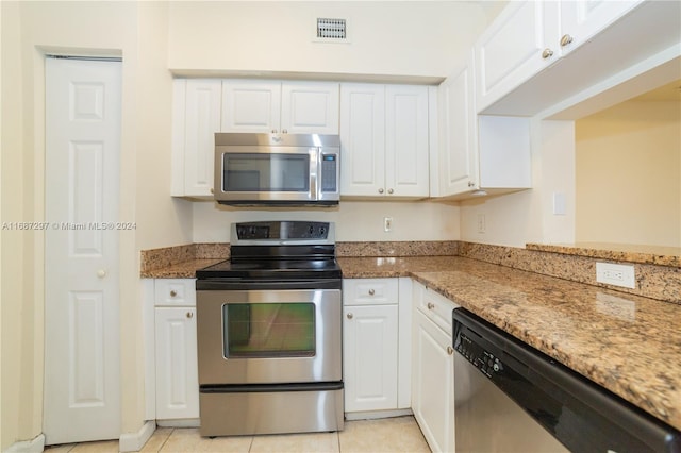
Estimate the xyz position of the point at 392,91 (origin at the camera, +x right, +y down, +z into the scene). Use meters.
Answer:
(0.35, -0.92, 1.92)

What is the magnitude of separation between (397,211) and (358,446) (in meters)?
1.51

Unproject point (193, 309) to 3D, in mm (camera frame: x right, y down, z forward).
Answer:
(-787, 446, 1498)

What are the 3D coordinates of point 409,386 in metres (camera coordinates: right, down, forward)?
(0.39, 0.91, 1.59)

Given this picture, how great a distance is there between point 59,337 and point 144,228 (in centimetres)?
68

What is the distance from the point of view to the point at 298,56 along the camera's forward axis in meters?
1.82

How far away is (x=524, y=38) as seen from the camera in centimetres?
112

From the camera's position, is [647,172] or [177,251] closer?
[177,251]

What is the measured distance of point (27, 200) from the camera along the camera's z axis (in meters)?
1.39

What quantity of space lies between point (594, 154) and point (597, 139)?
4.7 inches

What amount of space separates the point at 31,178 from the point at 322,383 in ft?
5.93

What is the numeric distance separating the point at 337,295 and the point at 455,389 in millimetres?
678

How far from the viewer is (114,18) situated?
1.43 m

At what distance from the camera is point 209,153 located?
6.02 ft

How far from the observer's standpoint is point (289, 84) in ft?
6.12

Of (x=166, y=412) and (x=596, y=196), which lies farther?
(x=596, y=196)

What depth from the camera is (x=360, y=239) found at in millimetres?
2174

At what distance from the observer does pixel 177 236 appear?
1.87 meters

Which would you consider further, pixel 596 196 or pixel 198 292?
pixel 596 196

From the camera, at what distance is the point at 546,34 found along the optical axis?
3.34 ft

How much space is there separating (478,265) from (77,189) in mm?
2265
